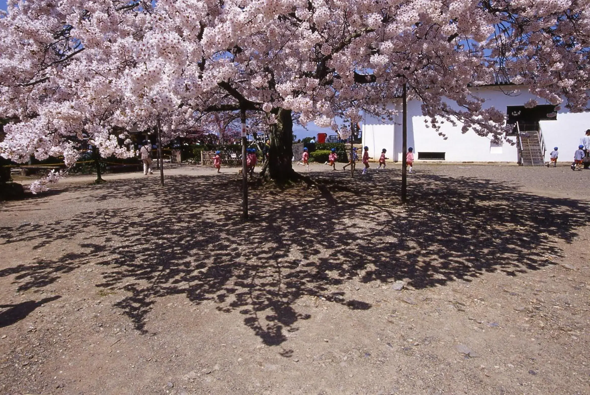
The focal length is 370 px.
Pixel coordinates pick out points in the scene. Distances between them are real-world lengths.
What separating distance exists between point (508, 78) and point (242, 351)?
29.9 feet

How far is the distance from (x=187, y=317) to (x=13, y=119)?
441 inches

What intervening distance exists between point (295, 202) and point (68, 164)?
18.6 ft

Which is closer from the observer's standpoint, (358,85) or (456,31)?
(456,31)

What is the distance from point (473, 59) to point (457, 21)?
159 centimetres

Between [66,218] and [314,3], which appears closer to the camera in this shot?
[314,3]

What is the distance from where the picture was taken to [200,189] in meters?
13.9

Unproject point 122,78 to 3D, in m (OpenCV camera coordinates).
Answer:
(-2.53, -1.75, 5.37)

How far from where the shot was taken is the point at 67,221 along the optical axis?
8.77 m

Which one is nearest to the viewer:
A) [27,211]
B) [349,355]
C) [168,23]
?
[349,355]

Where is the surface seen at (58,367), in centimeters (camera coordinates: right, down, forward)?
(-214, 154, 332)

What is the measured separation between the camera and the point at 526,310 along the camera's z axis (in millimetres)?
4254

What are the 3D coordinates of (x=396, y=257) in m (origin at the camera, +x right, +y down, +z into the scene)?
(1.67, 0.98, 6.01)

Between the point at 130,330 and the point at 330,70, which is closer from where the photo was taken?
the point at 130,330

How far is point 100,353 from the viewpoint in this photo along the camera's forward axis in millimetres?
3527

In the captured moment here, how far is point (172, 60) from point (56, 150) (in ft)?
10.4

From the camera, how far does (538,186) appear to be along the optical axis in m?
14.1

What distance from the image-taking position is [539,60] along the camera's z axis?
8055 mm

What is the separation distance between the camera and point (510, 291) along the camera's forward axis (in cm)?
475

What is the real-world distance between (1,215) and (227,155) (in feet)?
65.8

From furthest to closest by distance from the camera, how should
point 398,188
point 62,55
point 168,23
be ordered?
point 398,188 > point 62,55 > point 168,23

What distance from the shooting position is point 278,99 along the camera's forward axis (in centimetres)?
889

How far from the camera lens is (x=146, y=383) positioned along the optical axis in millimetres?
3068
